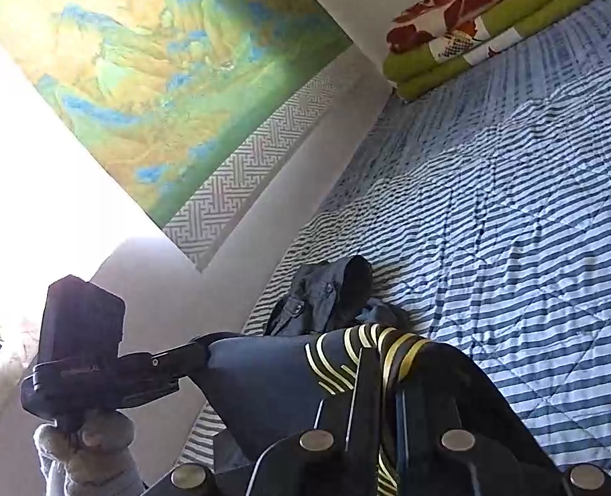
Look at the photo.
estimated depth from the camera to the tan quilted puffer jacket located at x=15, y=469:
not visible
